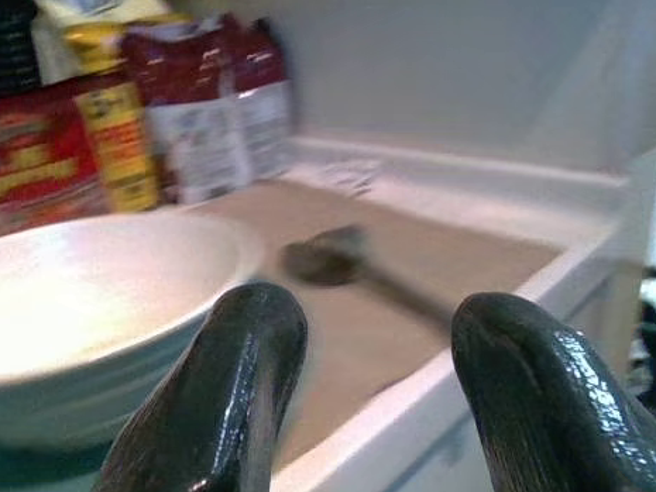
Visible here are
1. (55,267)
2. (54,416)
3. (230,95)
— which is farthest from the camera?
(230,95)

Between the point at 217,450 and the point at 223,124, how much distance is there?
0.508 meters

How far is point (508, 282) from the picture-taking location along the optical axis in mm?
356

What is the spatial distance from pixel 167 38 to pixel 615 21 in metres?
0.371

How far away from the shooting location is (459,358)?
0.332 ft

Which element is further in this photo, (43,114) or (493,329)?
(43,114)

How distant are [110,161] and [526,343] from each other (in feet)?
1.567

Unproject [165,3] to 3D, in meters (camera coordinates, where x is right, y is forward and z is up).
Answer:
(-0.197, 0.704, 0.295)

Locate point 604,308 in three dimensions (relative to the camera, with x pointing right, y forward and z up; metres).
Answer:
(0.205, 0.424, -0.046)

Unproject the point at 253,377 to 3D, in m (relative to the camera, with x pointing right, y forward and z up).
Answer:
(-0.009, 0.071, -0.016)

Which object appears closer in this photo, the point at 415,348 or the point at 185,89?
the point at 415,348

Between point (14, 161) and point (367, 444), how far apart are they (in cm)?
36.3

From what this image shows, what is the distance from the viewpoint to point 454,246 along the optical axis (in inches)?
16.12

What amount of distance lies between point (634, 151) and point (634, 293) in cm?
11.6

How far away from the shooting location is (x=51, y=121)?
458mm

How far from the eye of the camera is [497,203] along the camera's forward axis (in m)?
0.477

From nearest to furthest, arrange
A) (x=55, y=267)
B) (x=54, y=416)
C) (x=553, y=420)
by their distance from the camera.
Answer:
1. (x=553, y=420)
2. (x=54, y=416)
3. (x=55, y=267)

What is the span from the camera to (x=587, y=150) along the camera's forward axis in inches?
16.88

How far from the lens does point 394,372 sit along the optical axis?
0.279 metres

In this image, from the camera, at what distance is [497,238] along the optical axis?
414 mm

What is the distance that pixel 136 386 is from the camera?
0.190 m

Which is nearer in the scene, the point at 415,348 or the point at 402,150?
the point at 415,348
